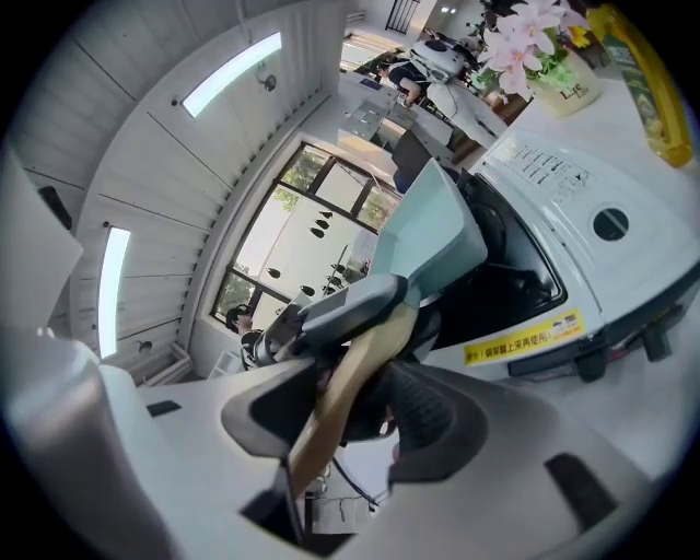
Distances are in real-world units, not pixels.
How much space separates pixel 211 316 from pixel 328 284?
222.2 centimetres

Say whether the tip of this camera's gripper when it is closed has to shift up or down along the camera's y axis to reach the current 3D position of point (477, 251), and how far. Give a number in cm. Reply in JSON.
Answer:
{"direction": "up", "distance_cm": 7.3}

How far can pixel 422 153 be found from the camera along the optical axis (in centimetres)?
110.9

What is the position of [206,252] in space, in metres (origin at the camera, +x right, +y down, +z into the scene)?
(-2.299, -0.448, 2.056)

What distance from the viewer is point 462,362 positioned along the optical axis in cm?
11.1

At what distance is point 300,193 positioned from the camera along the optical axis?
8.520 ft

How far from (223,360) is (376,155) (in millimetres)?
3965

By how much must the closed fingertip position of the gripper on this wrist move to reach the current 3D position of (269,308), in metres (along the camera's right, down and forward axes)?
(-1.438, 0.432, 2.536)

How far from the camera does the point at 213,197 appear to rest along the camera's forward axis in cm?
177.2

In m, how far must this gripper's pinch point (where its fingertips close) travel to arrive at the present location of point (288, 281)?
2.84

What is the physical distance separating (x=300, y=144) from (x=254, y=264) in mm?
2406

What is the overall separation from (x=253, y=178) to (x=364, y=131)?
186.0 cm

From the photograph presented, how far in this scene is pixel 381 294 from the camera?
97 mm

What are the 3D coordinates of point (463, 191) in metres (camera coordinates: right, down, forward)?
(0.149, -0.122, 0.186)

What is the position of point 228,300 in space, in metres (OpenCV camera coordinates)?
(-2.236, 0.346, 2.521)

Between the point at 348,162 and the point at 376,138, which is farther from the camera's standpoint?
the point at 348,162

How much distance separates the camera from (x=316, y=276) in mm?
2795

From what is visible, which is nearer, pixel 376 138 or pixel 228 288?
pixel 376 138

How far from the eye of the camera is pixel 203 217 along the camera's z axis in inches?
69.99

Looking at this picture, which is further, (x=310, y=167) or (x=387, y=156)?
(x=310, y=167)

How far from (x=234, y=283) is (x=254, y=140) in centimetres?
235.1

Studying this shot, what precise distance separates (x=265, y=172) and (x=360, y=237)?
1.96 meters

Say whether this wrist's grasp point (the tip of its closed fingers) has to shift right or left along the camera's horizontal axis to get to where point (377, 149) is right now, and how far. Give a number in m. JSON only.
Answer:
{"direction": "right", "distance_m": 0.363}

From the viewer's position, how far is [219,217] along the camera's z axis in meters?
2.06

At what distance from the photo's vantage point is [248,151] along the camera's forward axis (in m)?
1.87
